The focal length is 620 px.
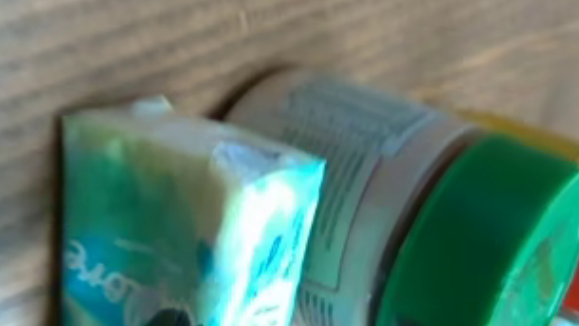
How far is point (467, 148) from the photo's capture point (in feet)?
0.44

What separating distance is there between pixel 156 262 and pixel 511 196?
7.1 centimetres

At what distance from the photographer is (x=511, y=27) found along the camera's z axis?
11.89 inches

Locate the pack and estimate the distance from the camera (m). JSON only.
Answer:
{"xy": [179, 237], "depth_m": 0.113}

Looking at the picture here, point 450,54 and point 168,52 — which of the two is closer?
point 168,52

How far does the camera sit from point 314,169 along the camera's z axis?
120 millimetres

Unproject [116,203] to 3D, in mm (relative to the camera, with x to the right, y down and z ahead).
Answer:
(-34, 8, 121)

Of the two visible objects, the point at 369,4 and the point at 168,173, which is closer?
the point at 168,173

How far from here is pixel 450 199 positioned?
4.98 inches

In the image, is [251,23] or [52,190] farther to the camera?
[251,23]

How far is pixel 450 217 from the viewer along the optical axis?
0.12 metres

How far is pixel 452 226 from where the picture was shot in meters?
0.12

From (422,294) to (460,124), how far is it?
0.138 ft

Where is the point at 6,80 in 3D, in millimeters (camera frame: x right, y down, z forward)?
(-54, -16, 116)

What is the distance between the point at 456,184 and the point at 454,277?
0.063ft

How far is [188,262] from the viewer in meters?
0.11

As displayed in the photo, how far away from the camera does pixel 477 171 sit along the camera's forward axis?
12.9cm

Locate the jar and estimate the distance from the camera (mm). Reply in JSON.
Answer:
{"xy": [435, 264], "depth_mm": 123}

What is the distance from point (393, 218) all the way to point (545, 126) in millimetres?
318
